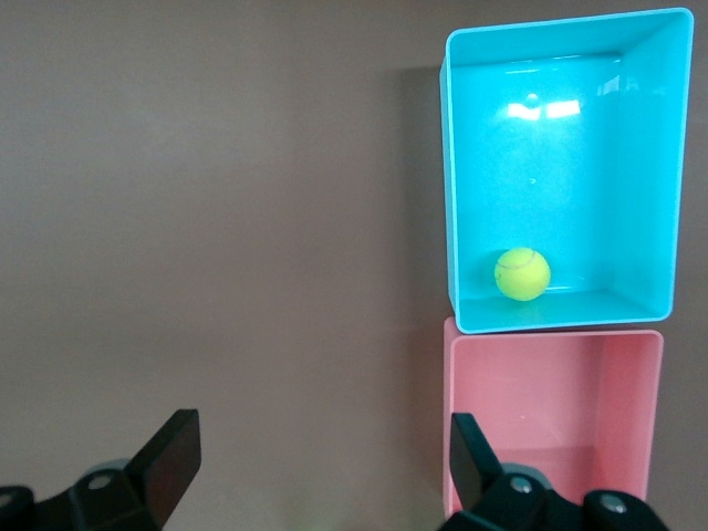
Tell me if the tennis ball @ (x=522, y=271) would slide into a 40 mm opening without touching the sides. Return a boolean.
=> False
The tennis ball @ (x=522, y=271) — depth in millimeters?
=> 536 mm
